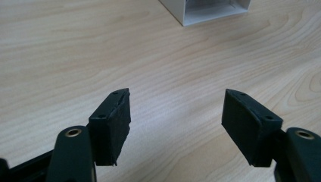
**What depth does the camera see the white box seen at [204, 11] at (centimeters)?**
around 27.4 cm

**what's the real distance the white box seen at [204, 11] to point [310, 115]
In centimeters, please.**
around 20.7 cm

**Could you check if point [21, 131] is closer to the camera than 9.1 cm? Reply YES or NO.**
NO

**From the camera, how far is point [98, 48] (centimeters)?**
around 20.5 cm

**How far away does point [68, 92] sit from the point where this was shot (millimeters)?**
around 166 mm

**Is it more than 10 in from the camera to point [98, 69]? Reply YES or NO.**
NO

